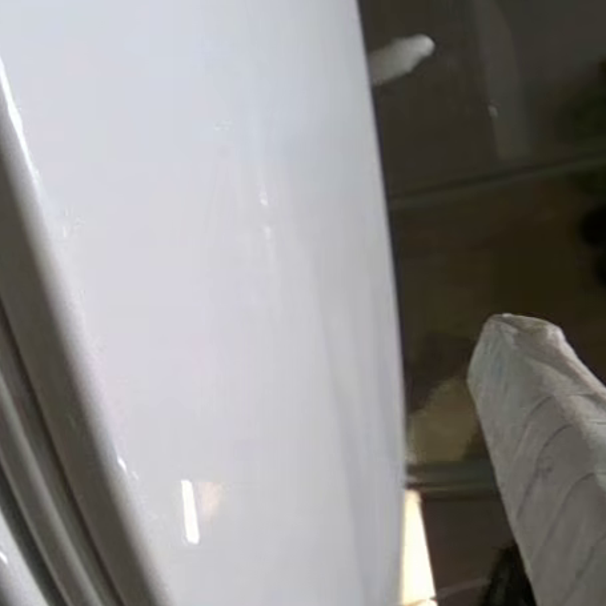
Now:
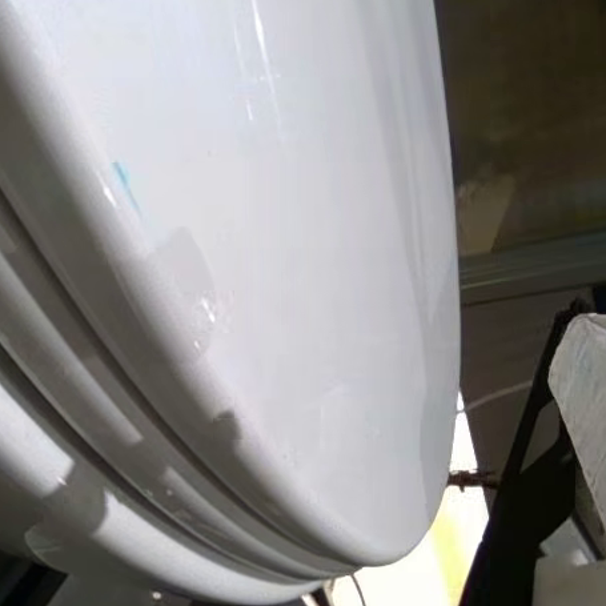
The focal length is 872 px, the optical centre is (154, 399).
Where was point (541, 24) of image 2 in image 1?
[523, 250]
